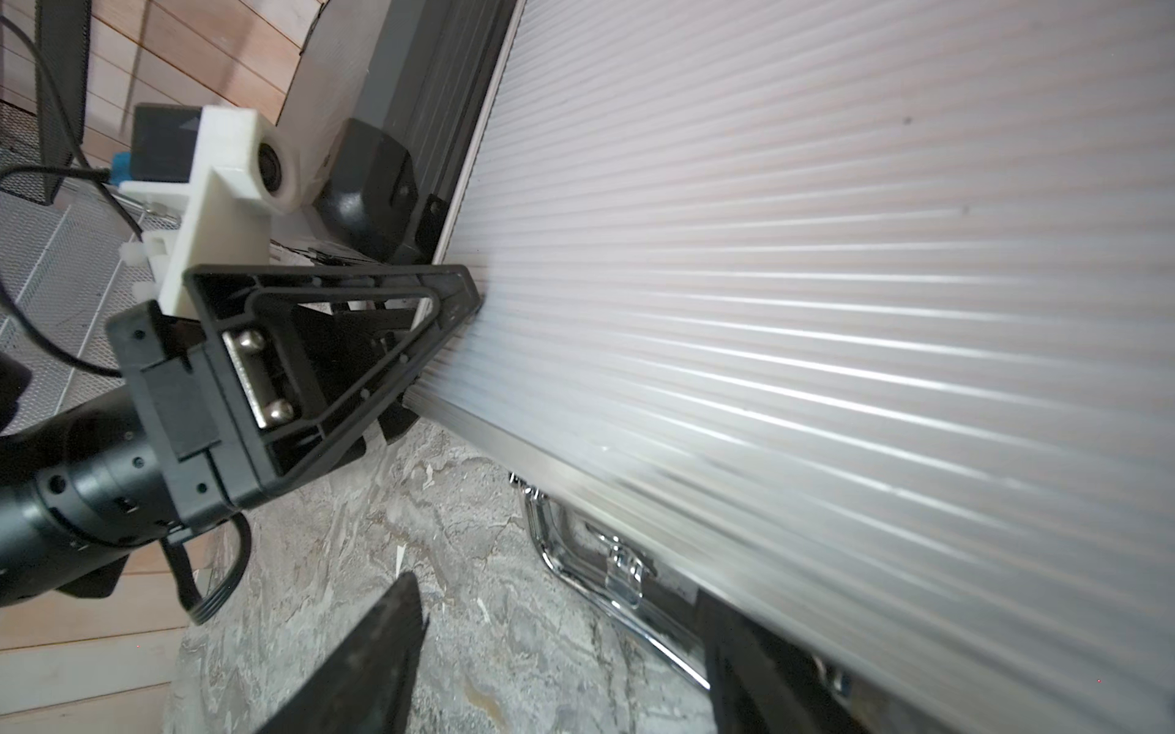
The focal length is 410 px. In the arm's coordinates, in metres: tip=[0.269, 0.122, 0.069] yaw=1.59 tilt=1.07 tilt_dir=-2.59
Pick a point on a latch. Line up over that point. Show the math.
Latch: pixel (626, 572)
Spot straight below the gripper: (568, 597)
Error right in the picture ≈ -0.024 m, ignoring height (the point only appears right of the landing spot because of the viewpoint)
Error up in the picture ≈ 0.001 m
Picture right, in the arm's axes = (cos(yaw), sin(yaw)) = (cos(1.59), sin(1.59)) = (-0.019, 1.000)
Picture up, in the arm's axes = (-sin(yaw), cos(yaw)) = (-1.000, -0.019)
Move = error right × picture right + error up × picture up = -0.024 × (-0.019, 1.000) + 0.001 × (-1.000, -0.019) = (-0.001, -0.024) m
Goal = tip + move = (0.269, 0.122) + (-0.001, -0.024) = (0.268, 0.098) m
Distance to move = √((-0.001)² + (-0.024)²) = 0.024 m
Lined up before the move (within 0.02 m)? 0.024 ≥ 0.02, so no
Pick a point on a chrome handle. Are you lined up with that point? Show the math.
Chrome handle: pixel (571, 572)
Spot straight below the gripper: (568, 597)
Error right in the picture ≈ -0.051 m
Error up in the picture ≈ 0.001 m
Picture right, in the arm's axes = (cos(yaw), sin(yaw)) = (cos(1.59), sin(1.59)) = (-0.019, 1.000)
Picture up, in the arm's axes = (-sin(yaw), cos(yaw)) = (-1.000, -0.019)
Move = error right × picture right + error up × picture up = -0.051 × (-0.019, 1.000) + 0.001 × (-1.000, -0.019) = (0.000, -0.051) m
Goal = tip + move = (0.269, 0.122) + (0.000, -0.051) = (0.269, 0.071) m
Distance to move = √(0.000² + (-0.051)²) = 0.051 m
Lined up (within 0.02 m)? 0.051 ≥ 0.02, so no
